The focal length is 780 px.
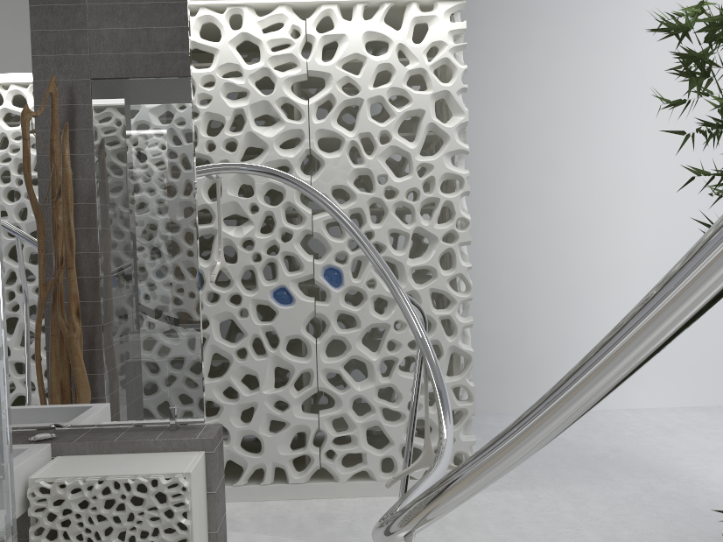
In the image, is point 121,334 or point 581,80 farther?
point 581,80

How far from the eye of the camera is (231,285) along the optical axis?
4.90m

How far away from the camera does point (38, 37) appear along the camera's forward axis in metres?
2.59

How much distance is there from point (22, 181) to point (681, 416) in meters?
6.07

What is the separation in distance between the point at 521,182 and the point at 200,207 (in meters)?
3.40

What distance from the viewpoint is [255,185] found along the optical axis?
486cm

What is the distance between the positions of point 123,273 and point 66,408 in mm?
500

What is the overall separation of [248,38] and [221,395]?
2.25m

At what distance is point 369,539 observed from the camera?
423cm

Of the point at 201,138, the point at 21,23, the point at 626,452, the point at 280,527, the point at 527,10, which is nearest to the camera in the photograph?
the point at 21,23

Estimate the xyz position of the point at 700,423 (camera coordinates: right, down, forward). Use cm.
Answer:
(289, 130, 662)

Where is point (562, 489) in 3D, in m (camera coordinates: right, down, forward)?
(1.29, 1.40, 4.98)

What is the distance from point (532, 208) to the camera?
7181 millimetres

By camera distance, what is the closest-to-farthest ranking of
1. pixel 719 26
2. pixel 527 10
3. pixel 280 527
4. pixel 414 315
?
1. pixel 719 26
2. pixel 414 315
3. pixel 280 527
4. pixel 527 10

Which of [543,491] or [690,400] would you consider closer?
[543,491]

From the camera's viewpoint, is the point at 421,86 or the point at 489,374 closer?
the point at 421,86

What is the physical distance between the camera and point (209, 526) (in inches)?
99.7

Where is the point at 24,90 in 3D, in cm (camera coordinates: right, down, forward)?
(-112, -60, 259)

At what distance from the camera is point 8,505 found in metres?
0.99

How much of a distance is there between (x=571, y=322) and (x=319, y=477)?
3.23m

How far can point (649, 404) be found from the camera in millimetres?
7272

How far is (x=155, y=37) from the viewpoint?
8.52ft

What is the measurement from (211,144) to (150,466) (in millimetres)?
3187
